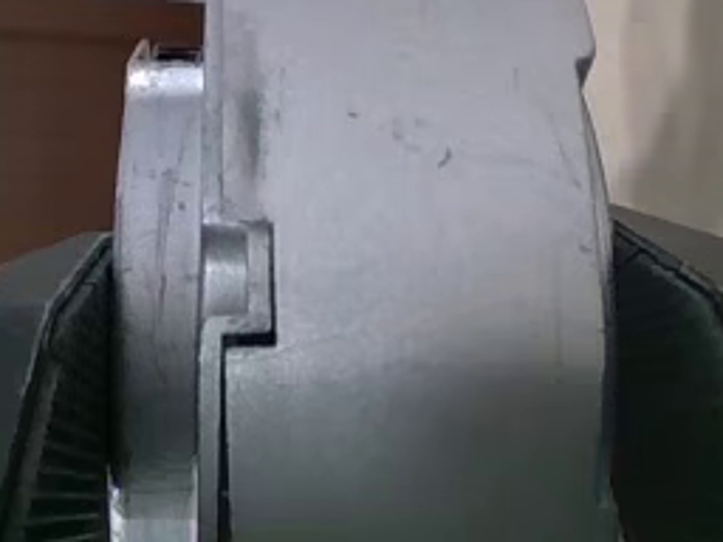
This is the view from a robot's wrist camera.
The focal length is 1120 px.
[request] I'd like the distance from the camera to the point at (509, 484).
[reply] 8.4 centimeters
[request] the depth at the motor housing near (410, 331)?
[reply] 8.2 centimeters
[request] The point at (597, 506) — depth?
[reply] 8.5 centimeters
[request] i need the depth for the point at (258, 407)
[reply] 8.1 centimeters
